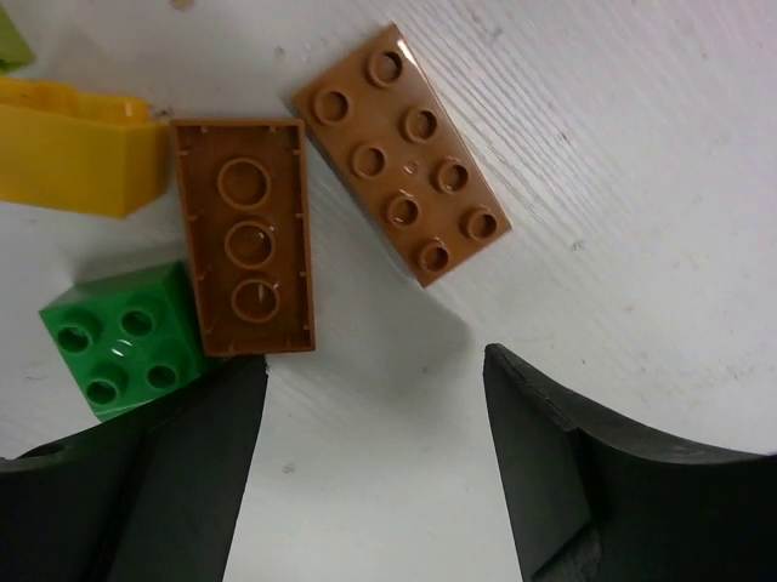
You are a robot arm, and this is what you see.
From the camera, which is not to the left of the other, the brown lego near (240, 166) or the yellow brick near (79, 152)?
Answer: the brown lego
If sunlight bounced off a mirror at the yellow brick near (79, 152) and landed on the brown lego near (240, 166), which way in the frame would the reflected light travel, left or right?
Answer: right
